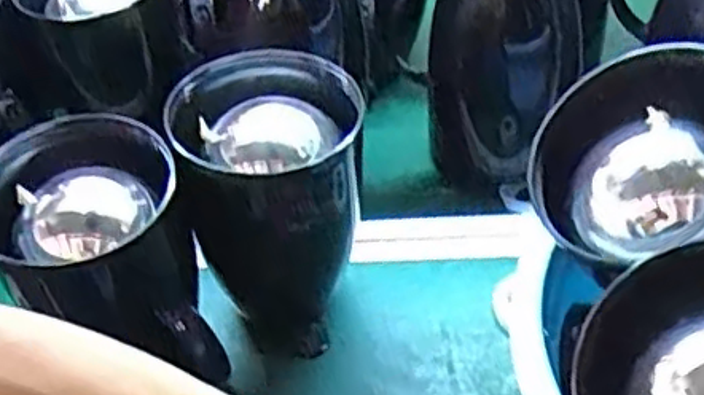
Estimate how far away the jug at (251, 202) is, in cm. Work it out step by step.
Edges: (280, 49), (264, 351)
Actual size ≈ 22.2 cm
Size in pixels = √((280 − 264)² + (351 − 49)²) = 302 px
Focal length ≈ 890 px
Depth = focal length × actual size ÷ size in pixels = 890 × 22.2 ÷ 302 = 65.4 cm
